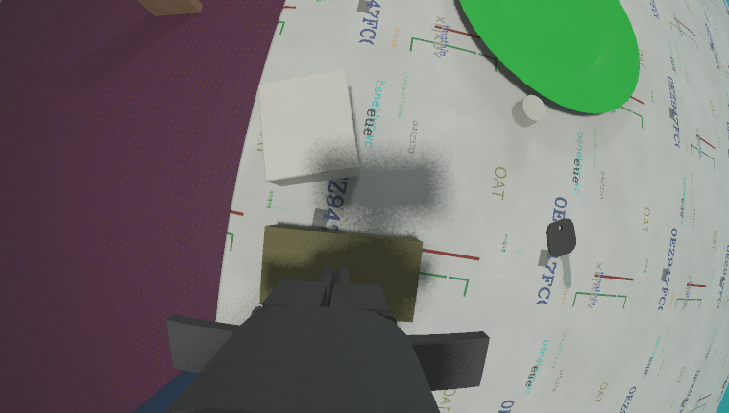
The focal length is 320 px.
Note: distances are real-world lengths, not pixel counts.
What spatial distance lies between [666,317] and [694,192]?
0.13 metres

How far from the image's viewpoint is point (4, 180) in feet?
3.69

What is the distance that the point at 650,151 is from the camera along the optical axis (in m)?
0.20

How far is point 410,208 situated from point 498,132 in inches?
3.23

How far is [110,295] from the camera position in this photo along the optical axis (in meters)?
1.12

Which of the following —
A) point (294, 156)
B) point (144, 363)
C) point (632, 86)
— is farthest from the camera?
point (144, 363)

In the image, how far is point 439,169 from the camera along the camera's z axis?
199mm

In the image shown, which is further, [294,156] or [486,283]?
[486,283]

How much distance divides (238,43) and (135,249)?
1009 mm

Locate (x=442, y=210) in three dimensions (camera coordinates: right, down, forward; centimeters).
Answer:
(5.0, 0.3, 19.9)

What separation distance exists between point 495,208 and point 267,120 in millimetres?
154

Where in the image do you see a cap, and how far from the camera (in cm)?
(528,110), 18.2 cm

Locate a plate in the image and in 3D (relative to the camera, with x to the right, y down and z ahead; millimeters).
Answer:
(555, 32), at (159, -141, 198)

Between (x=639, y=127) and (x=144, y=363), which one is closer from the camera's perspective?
(x=639, y=127)

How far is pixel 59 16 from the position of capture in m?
1.15

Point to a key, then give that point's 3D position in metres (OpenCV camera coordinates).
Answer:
(562, 244), at (0.143, 0.028, 0.196)

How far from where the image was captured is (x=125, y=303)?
111.8cm

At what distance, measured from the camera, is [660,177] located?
0.657 ft

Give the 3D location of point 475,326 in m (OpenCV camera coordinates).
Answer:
(0.077, 0.082, 0.197)

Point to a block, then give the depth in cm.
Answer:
(349, 253), 17.2 cm

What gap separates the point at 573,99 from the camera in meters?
0.19
